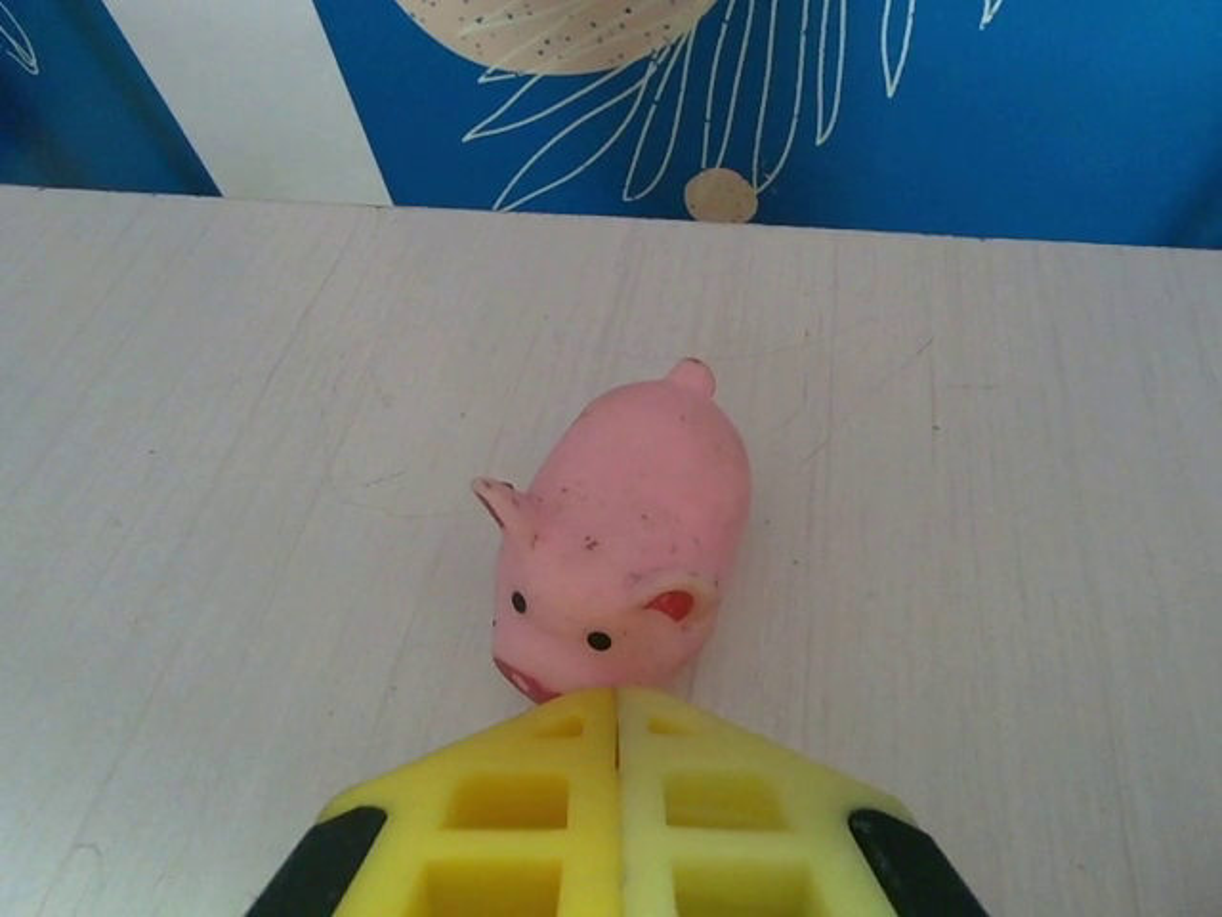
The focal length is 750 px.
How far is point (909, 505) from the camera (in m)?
0.118
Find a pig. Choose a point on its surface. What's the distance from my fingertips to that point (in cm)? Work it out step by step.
Where the fingertips would meet: at (618, 726), depth: about 9.4 cm
Pig: at (621, 545), depth: about 8.9 cm
Forward = object depth - fingertip depth = 8.9 - 9.4 = -0.5 cm
Right of the fingertips: about 0.0 cm
Down from the fingertips: about -2.3 cm
Total distance = sqrt(forward^2 + right^2 + down^2) = sqrt((-0.5)^2 + 0.0^2 + (-2.3)^2) = 2.4 cm
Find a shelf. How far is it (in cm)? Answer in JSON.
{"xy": [230, 383], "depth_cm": 14.6}
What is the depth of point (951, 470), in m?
0.120
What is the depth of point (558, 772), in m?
0.071
